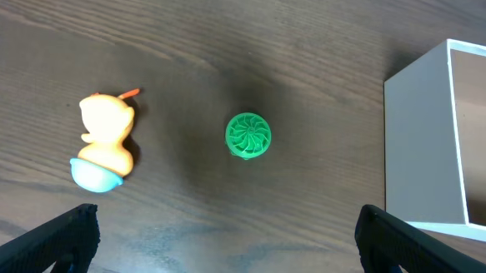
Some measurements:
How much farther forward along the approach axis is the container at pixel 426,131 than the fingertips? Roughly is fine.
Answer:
~18 cm.
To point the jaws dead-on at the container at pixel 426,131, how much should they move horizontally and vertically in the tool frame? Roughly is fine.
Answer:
Right by 21 cm / down by 6 cm.
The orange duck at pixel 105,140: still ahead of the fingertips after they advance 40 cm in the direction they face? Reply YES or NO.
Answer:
NO.
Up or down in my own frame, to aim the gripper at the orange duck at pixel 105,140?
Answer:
Down.
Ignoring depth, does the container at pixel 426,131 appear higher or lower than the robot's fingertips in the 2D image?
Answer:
Higher.
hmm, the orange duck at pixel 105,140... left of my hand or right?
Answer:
Left.
